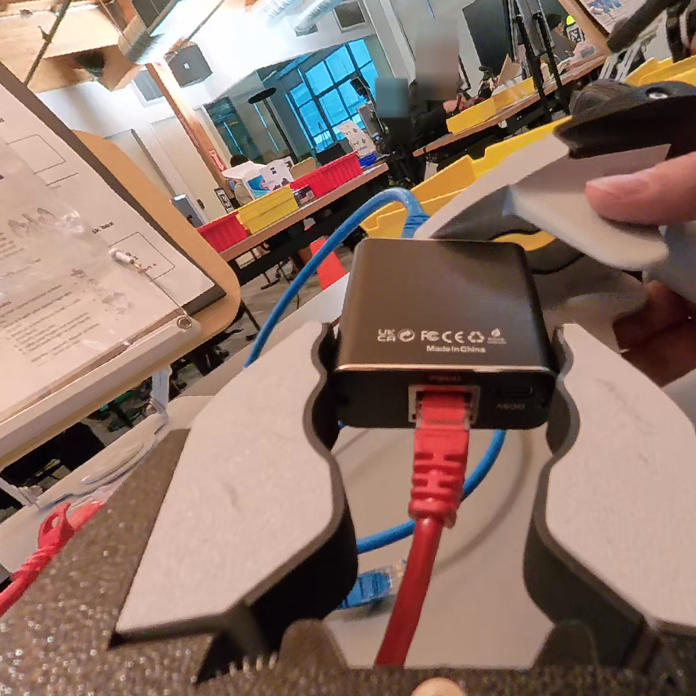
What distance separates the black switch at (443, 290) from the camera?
about 5.0 inches

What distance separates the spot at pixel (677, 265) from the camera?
about 6.1 inches

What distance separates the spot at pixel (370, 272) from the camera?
about 5.3 inches

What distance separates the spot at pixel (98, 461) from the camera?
about 23.6 inches

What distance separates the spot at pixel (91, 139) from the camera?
about 21.1 inches

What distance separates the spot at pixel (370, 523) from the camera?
about 10.5 inches

